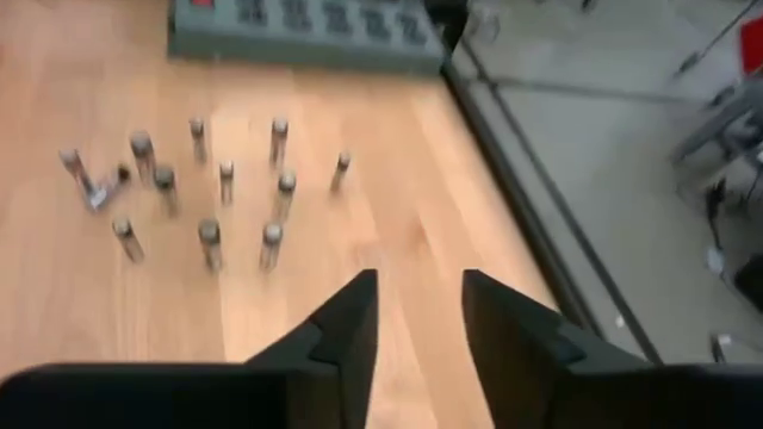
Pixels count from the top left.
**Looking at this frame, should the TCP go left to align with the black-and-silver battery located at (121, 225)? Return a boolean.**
True

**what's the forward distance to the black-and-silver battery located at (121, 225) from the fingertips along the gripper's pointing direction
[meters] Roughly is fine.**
0.14

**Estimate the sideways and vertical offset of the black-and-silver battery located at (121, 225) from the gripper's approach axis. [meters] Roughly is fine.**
0.19 left, 0.04 down

